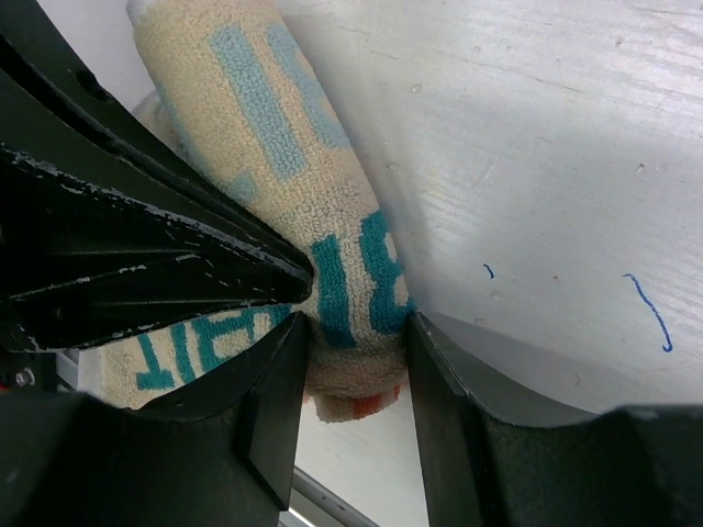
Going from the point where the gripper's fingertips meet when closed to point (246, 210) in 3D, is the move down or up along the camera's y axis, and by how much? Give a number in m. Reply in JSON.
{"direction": "up", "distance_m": 0.036}

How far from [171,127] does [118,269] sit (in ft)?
0.150

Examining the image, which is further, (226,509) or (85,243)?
(85,243)

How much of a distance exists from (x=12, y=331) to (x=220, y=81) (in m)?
0.088

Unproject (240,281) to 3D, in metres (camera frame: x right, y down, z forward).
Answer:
(-0.036, 0.003, 0.128)

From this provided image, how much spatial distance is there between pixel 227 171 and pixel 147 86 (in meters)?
0.107

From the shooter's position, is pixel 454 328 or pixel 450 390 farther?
pixel 454 328

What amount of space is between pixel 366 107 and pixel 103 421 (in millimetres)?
128

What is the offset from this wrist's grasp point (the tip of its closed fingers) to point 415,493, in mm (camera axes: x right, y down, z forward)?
(24, 72, 24)

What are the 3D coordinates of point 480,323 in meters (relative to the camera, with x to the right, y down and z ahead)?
(0.039, 0.017, 0.142)

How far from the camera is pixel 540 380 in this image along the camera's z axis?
0.448 feet

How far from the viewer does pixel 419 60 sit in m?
0.131

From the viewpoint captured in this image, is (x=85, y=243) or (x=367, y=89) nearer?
(x=85, y=243)

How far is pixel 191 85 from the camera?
11.6 cm

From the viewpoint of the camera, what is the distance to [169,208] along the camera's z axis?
108mm

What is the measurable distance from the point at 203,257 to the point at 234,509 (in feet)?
0.230

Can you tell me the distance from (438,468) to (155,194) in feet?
0.300

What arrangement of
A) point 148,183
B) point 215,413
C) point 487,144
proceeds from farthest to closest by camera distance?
point 487,144
point 148,183
point 215,413

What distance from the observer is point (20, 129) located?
86 millimetres

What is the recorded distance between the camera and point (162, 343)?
18.4 centimetres

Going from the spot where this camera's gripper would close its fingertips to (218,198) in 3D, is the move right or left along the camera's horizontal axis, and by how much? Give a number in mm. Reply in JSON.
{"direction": "left", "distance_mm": 38}

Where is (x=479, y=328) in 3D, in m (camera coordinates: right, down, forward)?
(0.039, 0.019, 0.143)

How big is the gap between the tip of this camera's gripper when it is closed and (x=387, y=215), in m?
0.038

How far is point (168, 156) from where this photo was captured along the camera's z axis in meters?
0.117

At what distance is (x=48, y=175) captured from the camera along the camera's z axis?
9.0 centimetres

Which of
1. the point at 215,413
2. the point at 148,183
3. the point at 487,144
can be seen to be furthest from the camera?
the point at 487,144

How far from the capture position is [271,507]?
0.090m
